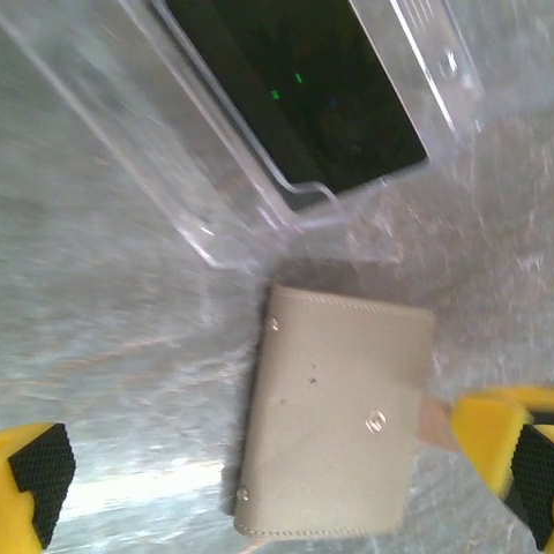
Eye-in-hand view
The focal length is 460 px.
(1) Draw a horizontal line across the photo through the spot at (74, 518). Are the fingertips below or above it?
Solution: above
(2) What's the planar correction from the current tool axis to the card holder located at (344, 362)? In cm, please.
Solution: right by 2.3, down by 5.0
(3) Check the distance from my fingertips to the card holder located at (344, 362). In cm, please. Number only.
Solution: 11.1
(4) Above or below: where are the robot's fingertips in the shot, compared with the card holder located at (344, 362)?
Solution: below
